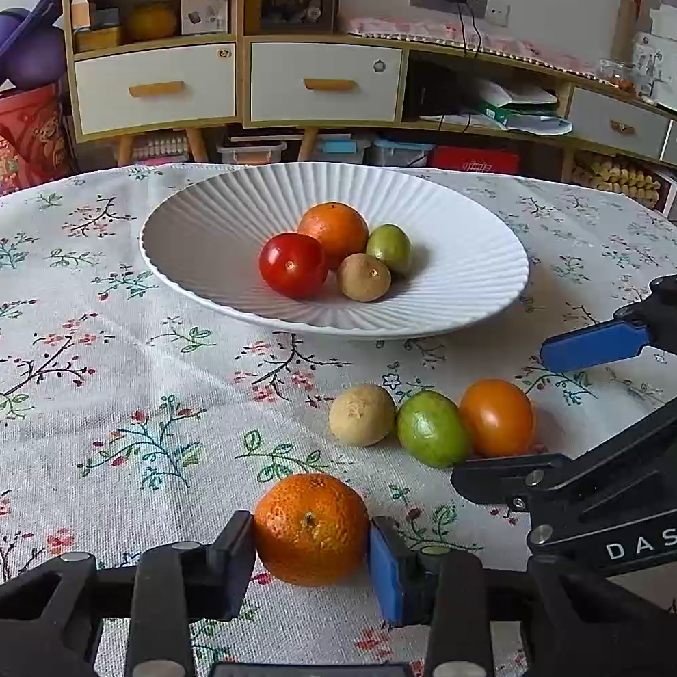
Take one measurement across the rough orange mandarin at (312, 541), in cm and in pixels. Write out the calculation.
True size ≈ 3.4 cm
Edges: (309, 472), (315, 586)
Size in the image = √((315 − 309)² + (586 − 472)²) = 114 px
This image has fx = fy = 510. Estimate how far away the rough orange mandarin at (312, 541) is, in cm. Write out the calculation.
Depth = focal length × true size ÷ size in the image = 510 × 3.4 ÷ 114 = 15.2 cm
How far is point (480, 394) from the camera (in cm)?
20.1
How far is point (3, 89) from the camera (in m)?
0.90
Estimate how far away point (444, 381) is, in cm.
23.7
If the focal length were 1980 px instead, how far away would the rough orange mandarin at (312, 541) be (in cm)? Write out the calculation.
Depth = focal length × true size ÷ size in the image = 1980 × 3.4 ÷ 114 = 59.1 cm
